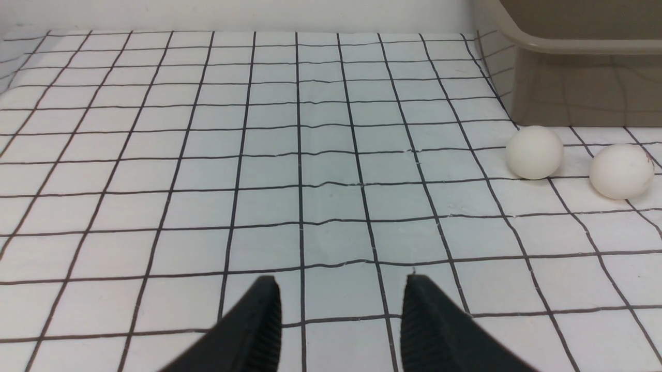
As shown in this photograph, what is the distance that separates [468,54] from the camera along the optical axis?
525 millimetres

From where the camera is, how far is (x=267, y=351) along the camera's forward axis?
0.311 ft

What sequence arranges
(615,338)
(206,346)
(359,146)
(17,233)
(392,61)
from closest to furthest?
(206,346), (615,338), (17,233), (359,146), (392,61)

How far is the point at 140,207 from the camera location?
1.109ft

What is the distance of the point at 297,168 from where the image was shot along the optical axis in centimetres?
37.3

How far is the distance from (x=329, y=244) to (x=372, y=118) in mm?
160

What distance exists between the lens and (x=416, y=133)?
0.411 metres

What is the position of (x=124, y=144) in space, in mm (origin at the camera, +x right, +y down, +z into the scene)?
(-175, -40, 393)

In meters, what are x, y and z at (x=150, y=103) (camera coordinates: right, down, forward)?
(-0.172, -0.084, 0.442)

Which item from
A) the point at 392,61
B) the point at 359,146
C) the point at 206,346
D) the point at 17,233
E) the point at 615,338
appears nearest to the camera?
the point at 206,346

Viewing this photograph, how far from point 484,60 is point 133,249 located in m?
0.393

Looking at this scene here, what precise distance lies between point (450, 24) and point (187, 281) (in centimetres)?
44.1

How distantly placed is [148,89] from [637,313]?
0.441 meters

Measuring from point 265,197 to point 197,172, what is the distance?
0.063 m

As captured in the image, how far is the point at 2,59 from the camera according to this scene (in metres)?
0.504

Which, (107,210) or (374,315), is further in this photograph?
(107,210)

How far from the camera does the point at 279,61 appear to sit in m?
0.510

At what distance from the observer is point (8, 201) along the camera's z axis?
34.0 centimetres

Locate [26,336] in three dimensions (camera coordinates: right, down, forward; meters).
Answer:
(-0.170, 0.080, 0.260)

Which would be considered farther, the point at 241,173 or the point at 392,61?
the point at 392,61

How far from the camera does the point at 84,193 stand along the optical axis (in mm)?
348

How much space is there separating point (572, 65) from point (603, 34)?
212mm

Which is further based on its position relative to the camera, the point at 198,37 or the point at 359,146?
the point at 198,37
